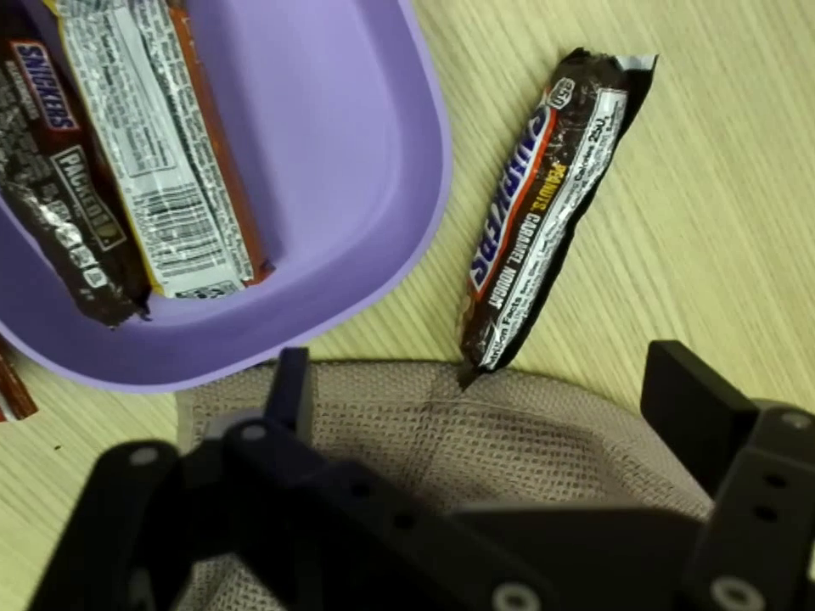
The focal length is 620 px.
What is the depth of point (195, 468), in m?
0.110
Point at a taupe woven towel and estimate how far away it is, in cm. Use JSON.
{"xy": [523, 440], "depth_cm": 28.2}
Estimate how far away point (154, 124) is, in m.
0.202
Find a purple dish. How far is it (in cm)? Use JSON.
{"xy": [319, 64], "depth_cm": 22.9}
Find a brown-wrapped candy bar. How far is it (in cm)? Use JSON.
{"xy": [598, 86], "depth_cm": 21.3}
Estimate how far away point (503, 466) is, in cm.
28.4
